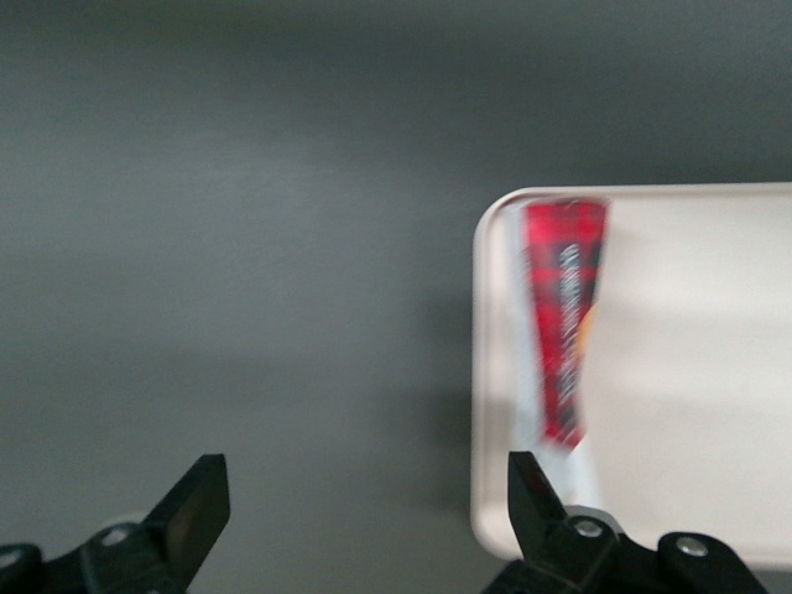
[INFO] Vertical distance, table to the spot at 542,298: 9.8 centimetres
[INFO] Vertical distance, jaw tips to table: 18.1 centimetres
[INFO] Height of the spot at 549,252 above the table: 9.9 centimetres
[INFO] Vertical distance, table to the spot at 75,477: 0.0 centimetres
